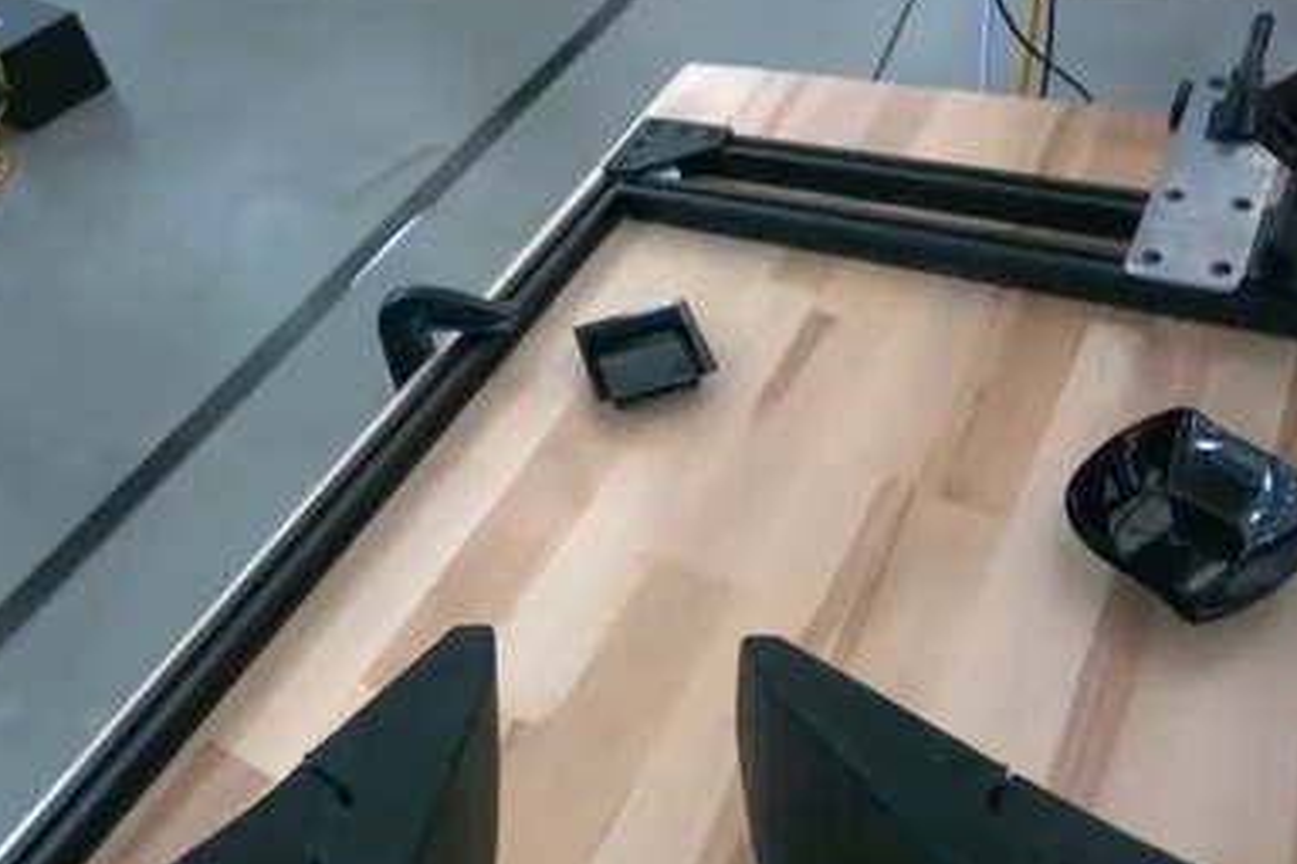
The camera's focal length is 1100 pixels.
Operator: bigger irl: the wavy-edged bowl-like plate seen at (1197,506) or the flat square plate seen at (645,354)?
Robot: wavy-edged bowl-like plate
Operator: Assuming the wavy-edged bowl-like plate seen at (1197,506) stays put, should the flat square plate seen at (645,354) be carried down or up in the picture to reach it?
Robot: down
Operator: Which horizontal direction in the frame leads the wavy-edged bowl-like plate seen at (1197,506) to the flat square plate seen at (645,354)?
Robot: left
